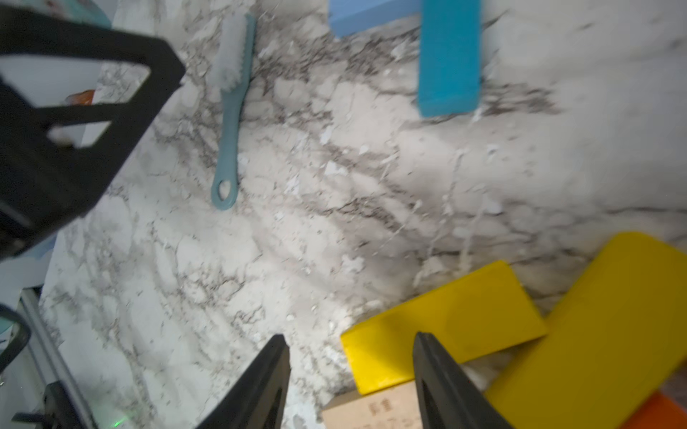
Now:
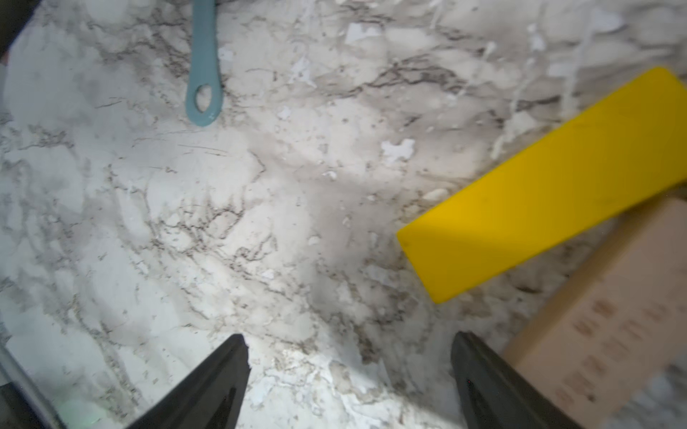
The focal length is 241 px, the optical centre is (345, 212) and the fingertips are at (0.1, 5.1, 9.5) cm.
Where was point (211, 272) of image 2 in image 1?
[217, 325]
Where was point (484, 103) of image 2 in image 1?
[411, 243]
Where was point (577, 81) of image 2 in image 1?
[471, 244]
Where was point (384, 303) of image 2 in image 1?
[335, 378]
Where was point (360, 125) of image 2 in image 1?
[329, 238]
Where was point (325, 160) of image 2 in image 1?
[303, 258]
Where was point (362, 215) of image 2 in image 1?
[325, 307]
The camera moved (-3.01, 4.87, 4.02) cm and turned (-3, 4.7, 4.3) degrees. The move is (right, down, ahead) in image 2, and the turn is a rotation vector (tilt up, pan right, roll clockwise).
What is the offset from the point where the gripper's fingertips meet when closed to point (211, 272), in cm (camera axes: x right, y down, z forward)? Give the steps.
Same point in image 1: (217, 325)
Lens distortion: small, but non-square pixels can throw off triangulation
Depth by eye: about 15.3 cm
Right of the camera: about -8.5 cm
Down from the camera: about 3.5 cm
From the fingertips = (right, down, depth) - fingertips = (-8.5, 3.5, 15.3) - (0.1, 5.1, 9.5) = (-8.6, -1.6, 5.8) cm
If I closed now, would that point be between the fingertips? no
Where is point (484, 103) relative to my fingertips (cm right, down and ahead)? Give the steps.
Same point in image 1: (411, 243)
Lens distortion: small, but non-square pixels can throw off triangulation
Depth by eye: about 9.8 cm
Right of the camera: about 5.7 cm
Down from the camera: about -4.2 cm
From the fingertips = (right, down, depth) - fingertips = (5.7, -4.2, 9.8) - (0.1, 5.1, 9.5) = (5.6, -9.3, 0.3) cm
If I closed now, would that point be between the fingertips? no
